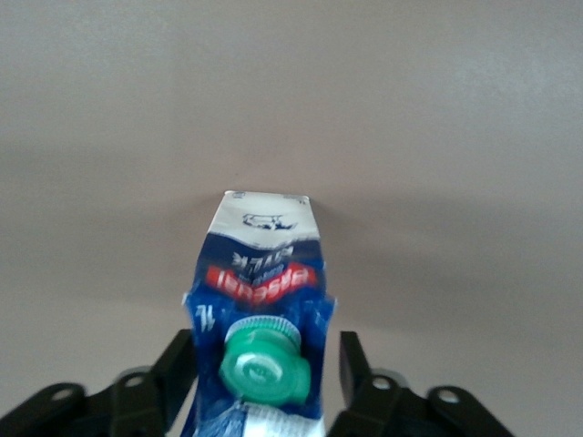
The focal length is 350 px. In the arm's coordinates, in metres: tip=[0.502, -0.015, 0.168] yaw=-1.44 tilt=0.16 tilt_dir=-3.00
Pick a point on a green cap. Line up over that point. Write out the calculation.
Green cap: pixel (264, 363)
Where the gripper would land: (270, 348)
Error right in the picture ≈ 0.000 m
Error up in the picture ≈ 0.014 m, ignoring height (the point only appears below the landing spot because of the viewpoint)
Picture right, in the arm's axes = (cos(yaw), sin(yaw)) = (cos(-1.44), sin(-1.44)) = (0.130, -0.991)
Picture up, in the arm's axes = (-sin(yaw), cos(yaw)) = (0.991, 0.130)
Move = error right × picture right + error up × picture up = 0.000 × (0.130, -0.991) + 0.014 × (0.991, 0.130) = (0.014, 0.002) m
Target = tip + move = (0.502, -0.015) + (0.014, 0.002) = (0.516, -0.013) m
Length of the move = √(0.014² + 0.002²) = 0.014 m
Lined up already (within 0.02 m)? 0.014 < 0.02, so yes
